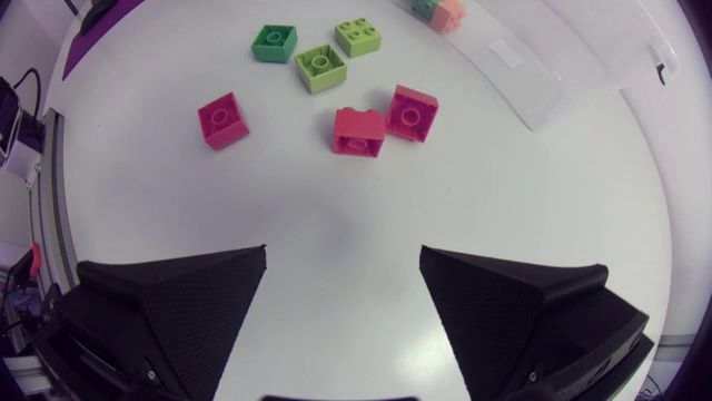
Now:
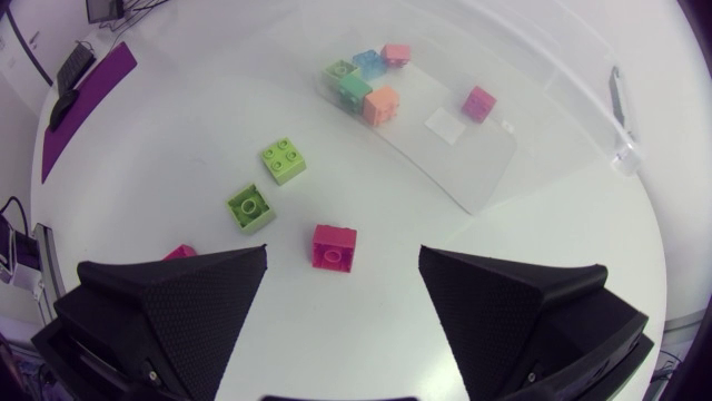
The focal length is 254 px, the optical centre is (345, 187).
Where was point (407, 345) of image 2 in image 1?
[468, 242]
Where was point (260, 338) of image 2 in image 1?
[303, 208]
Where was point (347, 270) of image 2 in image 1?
[418, 139]
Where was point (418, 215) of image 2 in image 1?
[483, 113]
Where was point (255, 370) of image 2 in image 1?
[285, 252]
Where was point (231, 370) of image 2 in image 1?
hidden
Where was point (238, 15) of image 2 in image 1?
out of view
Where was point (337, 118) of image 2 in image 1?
[409, 20]
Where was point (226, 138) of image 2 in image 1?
[294, 17]
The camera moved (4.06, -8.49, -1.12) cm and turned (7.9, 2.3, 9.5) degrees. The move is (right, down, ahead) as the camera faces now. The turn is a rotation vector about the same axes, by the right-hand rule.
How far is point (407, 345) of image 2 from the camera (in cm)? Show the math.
In image 1: (468, 242)
Lens distortion: too large to triangulate
Depth ≈ 18.0 cm
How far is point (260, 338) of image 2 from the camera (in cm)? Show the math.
In image 1: (303, 208)
Lens distortion: too large to triangulate
Depth ≈ 17.9 cm
